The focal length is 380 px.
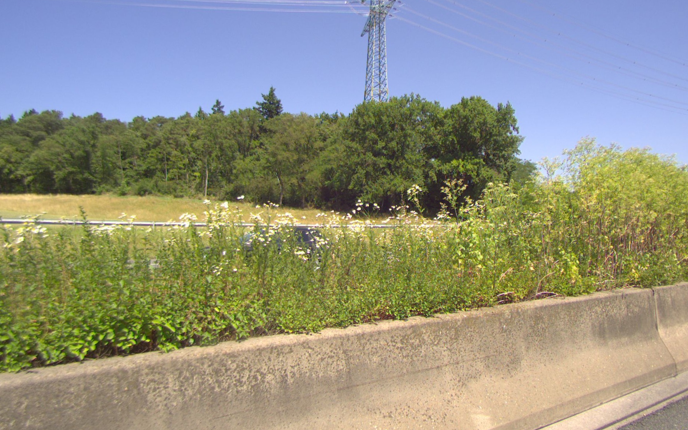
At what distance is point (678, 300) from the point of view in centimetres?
464

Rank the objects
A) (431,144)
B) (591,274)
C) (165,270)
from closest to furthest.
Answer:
(165,270) < (591,274) < (431,144)

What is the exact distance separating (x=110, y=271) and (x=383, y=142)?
5955cm

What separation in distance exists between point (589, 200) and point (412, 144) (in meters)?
52.0

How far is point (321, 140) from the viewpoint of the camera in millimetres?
71319

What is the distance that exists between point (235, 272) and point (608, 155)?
5.04 m

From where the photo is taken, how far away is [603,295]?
3.85m

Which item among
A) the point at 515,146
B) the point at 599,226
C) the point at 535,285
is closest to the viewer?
the point at 535,285

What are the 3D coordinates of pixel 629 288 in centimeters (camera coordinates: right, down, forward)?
(309, 76, 413)

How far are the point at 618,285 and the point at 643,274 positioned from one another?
1.50ft

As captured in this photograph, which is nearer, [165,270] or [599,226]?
[165,270]

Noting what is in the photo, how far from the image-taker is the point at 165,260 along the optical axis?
3.23 meters

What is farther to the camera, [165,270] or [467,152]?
[467,152]

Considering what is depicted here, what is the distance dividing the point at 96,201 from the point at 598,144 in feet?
270

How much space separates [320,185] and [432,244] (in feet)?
222

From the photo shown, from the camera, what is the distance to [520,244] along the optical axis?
4.17 m

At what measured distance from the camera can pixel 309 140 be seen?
67.4m

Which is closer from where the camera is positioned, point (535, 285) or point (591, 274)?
point (535, 285)

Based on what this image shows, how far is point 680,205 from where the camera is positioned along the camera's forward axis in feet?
17.0

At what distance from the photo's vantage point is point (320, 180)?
71700 mm

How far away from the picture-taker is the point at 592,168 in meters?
4.20

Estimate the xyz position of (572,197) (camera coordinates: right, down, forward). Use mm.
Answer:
(2802, -205, 4696)

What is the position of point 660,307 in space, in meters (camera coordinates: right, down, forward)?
(3.66, 1.03, 4.41)
